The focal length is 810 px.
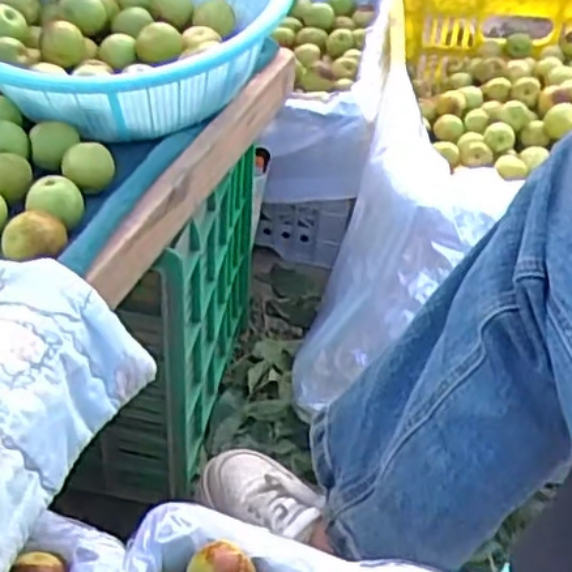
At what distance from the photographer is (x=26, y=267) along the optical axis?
45.4 centimetres

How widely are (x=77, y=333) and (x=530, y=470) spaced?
30.7 centimetres

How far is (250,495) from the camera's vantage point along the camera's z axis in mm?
710

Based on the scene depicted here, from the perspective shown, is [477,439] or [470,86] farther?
[470,86]

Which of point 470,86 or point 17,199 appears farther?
point 470,86

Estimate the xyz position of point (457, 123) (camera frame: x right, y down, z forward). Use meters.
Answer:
(0.207, -0.196, 0.972)

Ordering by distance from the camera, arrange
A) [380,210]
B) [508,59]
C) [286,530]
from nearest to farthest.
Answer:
[286,530], [380,210], [508,59]

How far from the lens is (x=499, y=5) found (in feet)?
3.57

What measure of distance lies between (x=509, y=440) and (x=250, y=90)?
33.1 centimetres

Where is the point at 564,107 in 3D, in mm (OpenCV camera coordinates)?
(322, -206, 932)

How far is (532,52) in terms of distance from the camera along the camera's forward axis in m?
1.08

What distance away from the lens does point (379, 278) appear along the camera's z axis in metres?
0.73

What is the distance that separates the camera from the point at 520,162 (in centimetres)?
92.0

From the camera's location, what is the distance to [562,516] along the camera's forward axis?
13.58 inches

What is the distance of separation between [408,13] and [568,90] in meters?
0.25

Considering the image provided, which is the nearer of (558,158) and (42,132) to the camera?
(558,158)

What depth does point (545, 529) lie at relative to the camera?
0.35 meters

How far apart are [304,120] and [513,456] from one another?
0.49m

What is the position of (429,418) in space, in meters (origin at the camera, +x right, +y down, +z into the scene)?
(0.097, 0.089, 0.555)

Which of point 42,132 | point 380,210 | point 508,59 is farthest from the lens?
point 508,59

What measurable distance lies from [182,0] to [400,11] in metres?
0.47

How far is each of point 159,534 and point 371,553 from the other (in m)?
0.17

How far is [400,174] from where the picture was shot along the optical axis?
2.373 ft
